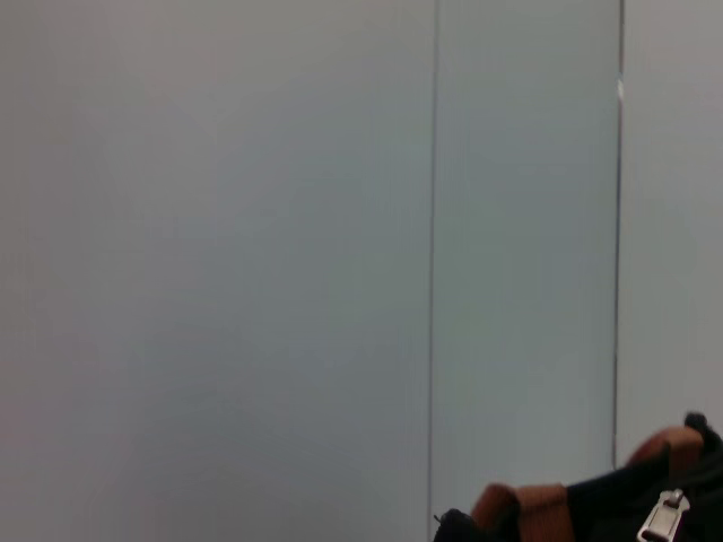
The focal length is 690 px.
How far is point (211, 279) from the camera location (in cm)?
48.1

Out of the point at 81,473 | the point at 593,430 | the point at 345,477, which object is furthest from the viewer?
the point at 593,430

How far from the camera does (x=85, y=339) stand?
16.67 inches

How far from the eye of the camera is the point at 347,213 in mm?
570

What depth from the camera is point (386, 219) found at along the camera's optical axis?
23.76 inches

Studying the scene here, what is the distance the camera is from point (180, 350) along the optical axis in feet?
1.53

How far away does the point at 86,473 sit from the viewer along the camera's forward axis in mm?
428

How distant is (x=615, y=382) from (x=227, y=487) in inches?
23.27

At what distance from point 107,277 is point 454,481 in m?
0.40

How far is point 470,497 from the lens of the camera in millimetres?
694

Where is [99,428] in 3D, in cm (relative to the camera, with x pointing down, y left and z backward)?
(9.6, 15.8, -43.2)

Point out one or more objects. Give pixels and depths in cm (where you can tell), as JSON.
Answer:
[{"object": "grey panelled wall", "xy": [284, 226], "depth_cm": 52.5}, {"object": "bag", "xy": [615, 497]}]

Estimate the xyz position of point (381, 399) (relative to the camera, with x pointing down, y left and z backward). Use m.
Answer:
(0.110, -0.024, -0.603)

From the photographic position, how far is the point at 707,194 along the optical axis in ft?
2.69

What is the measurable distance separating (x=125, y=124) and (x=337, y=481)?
0.32m

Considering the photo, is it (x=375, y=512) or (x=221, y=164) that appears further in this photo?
(x=375, y=512)

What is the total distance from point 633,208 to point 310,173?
0.52 m

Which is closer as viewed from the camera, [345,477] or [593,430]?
[345,477]
